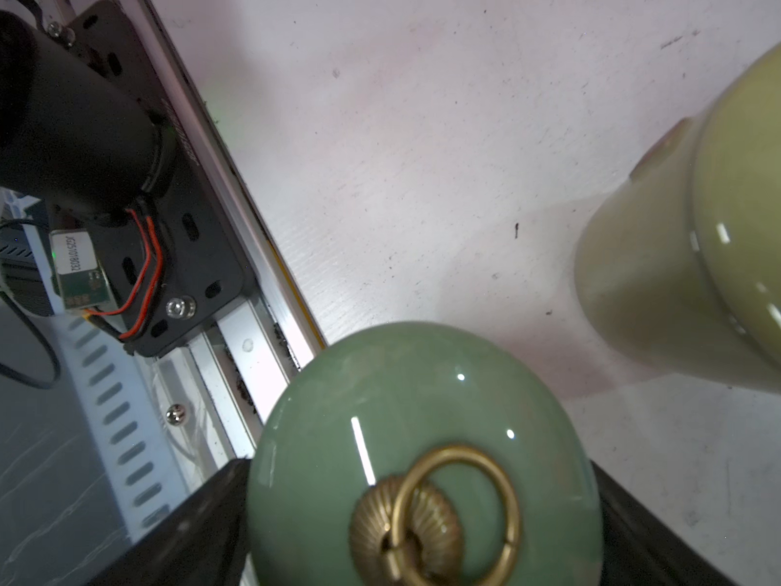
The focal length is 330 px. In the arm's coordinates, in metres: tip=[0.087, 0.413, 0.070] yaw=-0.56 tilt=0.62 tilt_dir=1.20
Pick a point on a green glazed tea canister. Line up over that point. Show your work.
Green glazed tea canister: at (421, 472)
Spot straight below the gripper: (419, 479)
Offset right in the image ≈ 0.005 m
Offset up in the image ≈ 0.014 m
Image right, in the arm's axes = (cos(yaw), sin(yaw)) = (cos(-0.56), sin(-0.56)) = (0.847, -0.531)
Image up, in the arm's axes = (-sin(yaw), cos(yaw)) = (0.531, 0.847)
Move = offset right × image right + offset up × image up = 0.005 × (0.847, -0.531) + 0.014 × (0.531, 0.847) = (0.012, 0.009) m
Target = tip + move = (0.087, 0.413) + (0.012, 0.009) = (0.099, 0.422) m
Length of the move = √(0.012² + 0.009²) = 0.015 m
Lined up before the move (within 0.02 m)? 0.015 < 0.02, so yes
